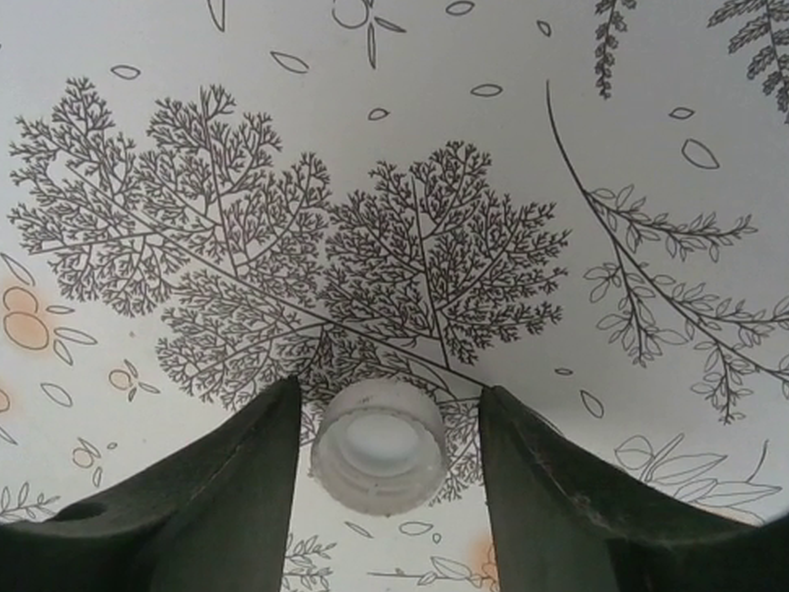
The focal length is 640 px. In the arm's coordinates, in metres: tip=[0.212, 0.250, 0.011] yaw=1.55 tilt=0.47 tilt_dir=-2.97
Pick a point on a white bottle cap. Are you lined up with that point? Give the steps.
White bottle cap: pixel (378, 454)
Spot straight below the gripper: (389, 396)
Gap right in the image ≈ -0.001 m
Gap up in the image ≈ -0.010 m
Image right, in the arm's axes = (cos(yaw), sin(yaw)) = (cos(1.55), sin(1.55)) = (0.021, 1.000)
Image up, in the arm's axes = (-sin(yaw), cos(yaw)) = (-1.000, 0.021)
Move = gap right × image right + gap up × image up = -0.001 × (0.021, 1.000) + (-0.010) × (-1.000, 0.021) = (0.010, -0.001) m
Goal = tip + move = (0.212, 0.250) + (0.010, -0.001) = (0.222, 0.249) m
Length of the move = √(0.010² + (-0.001)²) = 0.010 m
Lined up (within 0.02 m)? 0.010 < 0.02, so yes
